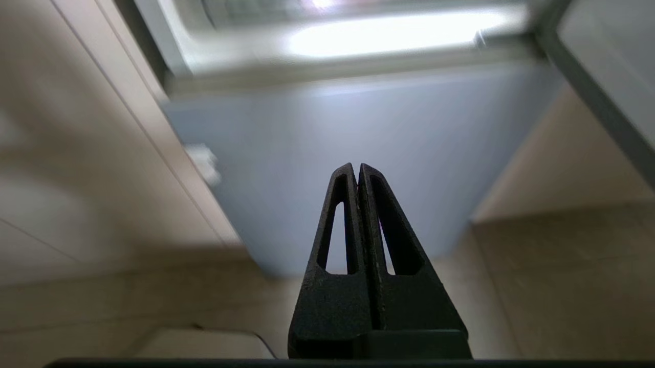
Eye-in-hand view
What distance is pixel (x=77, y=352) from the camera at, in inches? about 39.5 in
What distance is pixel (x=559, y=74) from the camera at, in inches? about 18.8 in
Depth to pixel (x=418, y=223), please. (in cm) about 82.7 cm
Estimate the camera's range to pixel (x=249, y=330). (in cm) about 101.6 cm
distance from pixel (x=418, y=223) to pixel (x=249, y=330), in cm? about 61.9 cm
